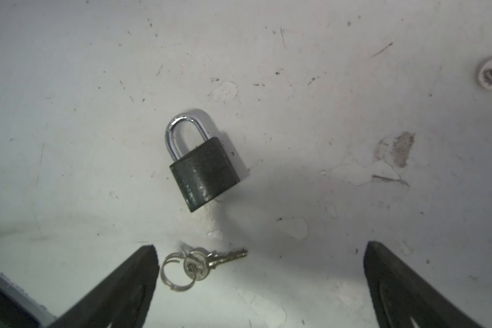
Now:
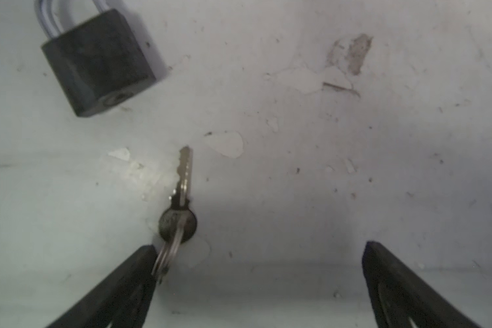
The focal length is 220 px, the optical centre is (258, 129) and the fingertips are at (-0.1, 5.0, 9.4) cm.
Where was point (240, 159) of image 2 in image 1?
[306, 240]
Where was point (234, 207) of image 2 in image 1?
[303, 281]
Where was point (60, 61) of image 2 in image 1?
[181, 176]
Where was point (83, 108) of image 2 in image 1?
[195, 207]
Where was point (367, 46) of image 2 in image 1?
[410, 142]
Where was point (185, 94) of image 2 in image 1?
[260, 189]
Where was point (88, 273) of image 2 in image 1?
[195, 327]
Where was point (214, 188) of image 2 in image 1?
[286, 264]
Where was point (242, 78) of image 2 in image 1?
[303, 174]
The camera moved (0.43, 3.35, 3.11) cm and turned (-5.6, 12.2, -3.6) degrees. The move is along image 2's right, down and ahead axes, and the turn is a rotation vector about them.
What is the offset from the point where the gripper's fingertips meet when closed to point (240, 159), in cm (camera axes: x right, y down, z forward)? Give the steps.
Same point in image 1: (306, 240)
Lens distortion: small, but non-square pixels can throw off triangulation
Depth by eye ~ 9.9 cm
Right of the camera = (x - centre x) * depth / focal length = (240 - 258) * 9.9 / 220 = -0.8 cm
Down from the camera = (y - centre y) * depth / focal length = (159 - 129) * 9.9 / 220 = 1.4 cm
From the fingertips = (right, down, depth) - fingertips = (-0.8, 1.4, 9.9) - (-0.1, 5.0, 9.4) = (-0.7, -3.6, 0.5) cm
Between the fingers? no
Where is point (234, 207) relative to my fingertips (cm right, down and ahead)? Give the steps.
Same point in image 1: (303, 281)
Lens distortion: small, but non-square pixels can throw off triangulation
Depth by eye ~ 10.0 cm
Right of the camera ~ -1.1 cm
Down from the camera ~ 3.3 cm
From the fingertips = (right, down, depth) - fingertips = (-1.1, 3.3, 10.0) - (-0.1, 5.0, 9.4) = (-1.0, -1.7, 0.6) cm
Between the fingers? maybe
